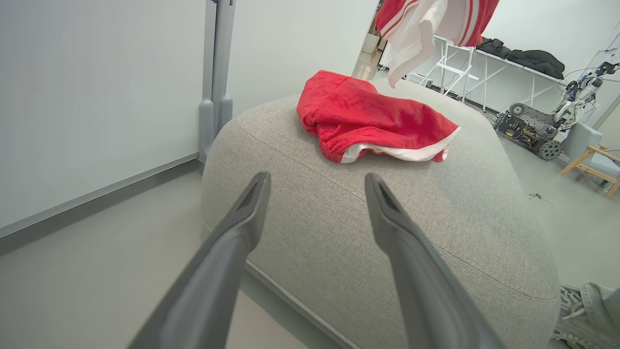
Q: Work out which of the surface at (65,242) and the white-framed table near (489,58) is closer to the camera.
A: the surface at (65,242)
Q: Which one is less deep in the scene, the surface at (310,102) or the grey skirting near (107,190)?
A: the surface at (310,102)
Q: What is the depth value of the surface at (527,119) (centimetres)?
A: 213.3 cm
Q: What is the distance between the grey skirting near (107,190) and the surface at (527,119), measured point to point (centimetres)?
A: 299.9 cm
